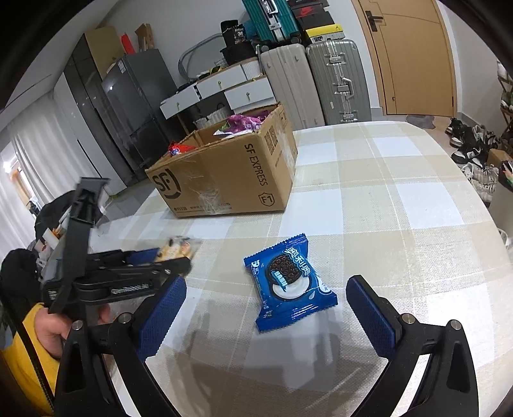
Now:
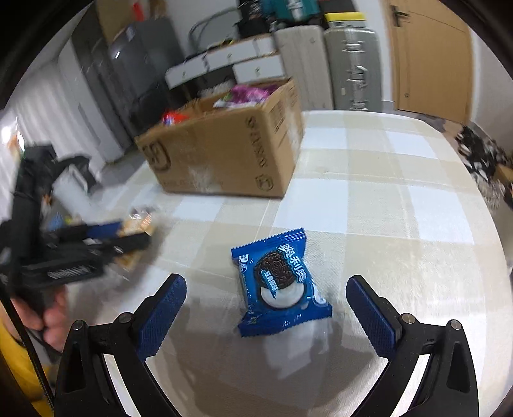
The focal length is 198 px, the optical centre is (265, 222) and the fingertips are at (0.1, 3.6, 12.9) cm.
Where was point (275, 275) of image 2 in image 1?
[284, 273]
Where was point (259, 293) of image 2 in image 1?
[272, 290]
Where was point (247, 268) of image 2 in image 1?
[259, 271]
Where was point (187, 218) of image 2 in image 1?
[200, 238]
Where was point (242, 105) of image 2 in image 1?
[240, 133]
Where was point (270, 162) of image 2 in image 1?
[270, 181]
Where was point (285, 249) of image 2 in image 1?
[290, 251]
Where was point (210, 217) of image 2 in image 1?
[222, 235]
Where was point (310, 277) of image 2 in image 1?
[314, 271]
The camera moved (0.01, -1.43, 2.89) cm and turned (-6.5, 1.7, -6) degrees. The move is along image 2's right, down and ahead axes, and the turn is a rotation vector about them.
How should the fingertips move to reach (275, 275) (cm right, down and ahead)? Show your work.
In image 1: (284, 273)
Lens distortion: small
Without the rotation = (284, 273) rotated by (6.5, -1.7, 6) degrees = (274, 251)
Parallax in y = 251 − 275 = -24 px
Pixels from centre = 251 − 222 = 29 px
Depth = (focal length × move down − pixels from centre × move ahead) ÷ parallax = (198 × (-1.43) − 29 × 2.89) ÷ (-24) = (-283.14 − 83.81) ÷ (-24) = -366.95 ÷ (-24) = 15.3 cm
Right of the camera = (x − centre x) × depth ÷ focal length = (275 − 265) × 15.3 ÷ 198 = 0.8 cm
Down from the camera = (y − centre y) × depth ÷ focal length = (275 − 222) × 15.3 ÷ 198 = 4.1 cm
From the fingertips = (right, down, depth) − fingertips = (0.8, 4.1, 15.3) − (0.1, 3.6, 12.9) = (0.7, 0.5, 2.4) cm
Between the fingers? no
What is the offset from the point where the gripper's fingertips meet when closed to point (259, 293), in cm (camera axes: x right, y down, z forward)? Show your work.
In image 1: (272, 290)
Lens distortion: small
Without the rotation = (272, 290) rotated by (6.5, -1.7, 6) degrees = (260, 266)
Parallax in y = 266 − 293 = -27 px
Pixels from centre = 266 − 222 = 44 px
Depth = (focal length × move down − pixels from centre × move ahead) ÷ parallax = (198 × (-1.43) − 44 × 2.89) ÷ (-27) = (-283.14 − 127.16) ÷ (-27) = -410.3 ÷ (-27) = 15.2 cm
Right of the camera ≈ -0.5 cm
Down from the camera ≈ 5.8 cm
From the fingertips = (right, down, depth) − fingertips = (-0.5, 5.8, 15.2) − (0.1, 3.6, 12.9) = (-0.6, 2.2, 2.3) cm
Between the fingers? no
